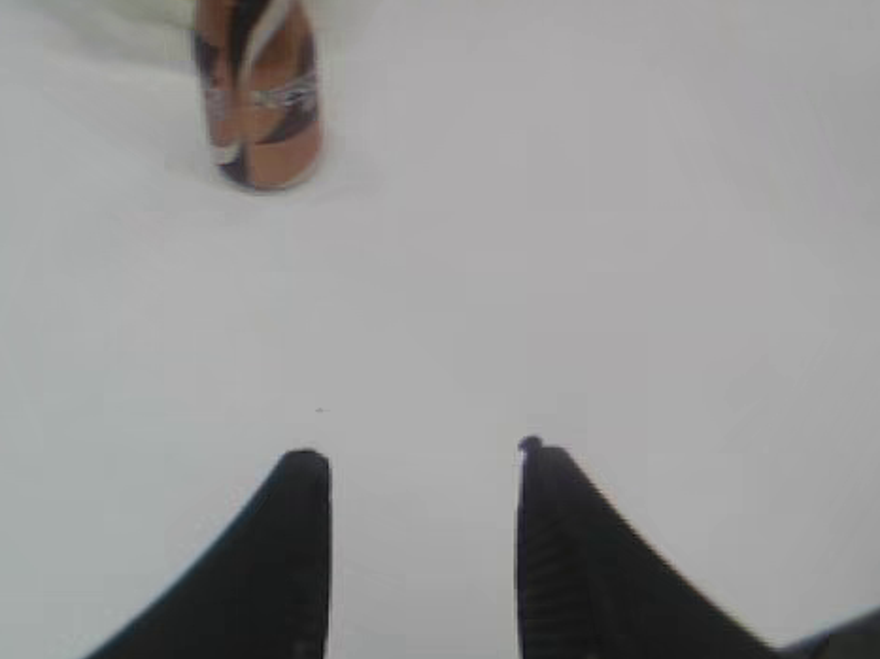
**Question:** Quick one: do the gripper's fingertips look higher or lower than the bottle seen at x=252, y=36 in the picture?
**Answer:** Lower

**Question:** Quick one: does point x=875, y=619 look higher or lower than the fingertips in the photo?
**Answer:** Lower

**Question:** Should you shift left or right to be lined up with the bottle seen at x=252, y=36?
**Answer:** Left

